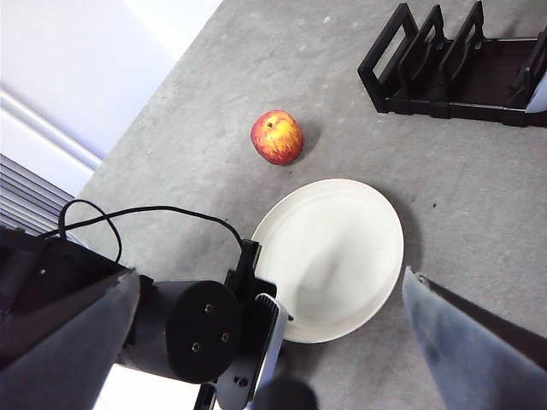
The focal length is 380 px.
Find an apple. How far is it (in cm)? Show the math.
Pixel: (276, 134)
Edges: (259, 118), (297, 156)
Apparent span = sqrt((297 - 259)^2 + (156 - 118)^2) = 54 px
Real span: about 7.8 cm
Depth = focal length * real span / apparent span = 380 * 7.8 / 54 = 54.9 cm
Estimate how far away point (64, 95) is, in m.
1.333
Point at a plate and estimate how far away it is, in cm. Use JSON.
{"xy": [329, 238], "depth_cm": 46.6}
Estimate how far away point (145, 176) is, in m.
0.768
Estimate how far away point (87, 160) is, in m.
1.476
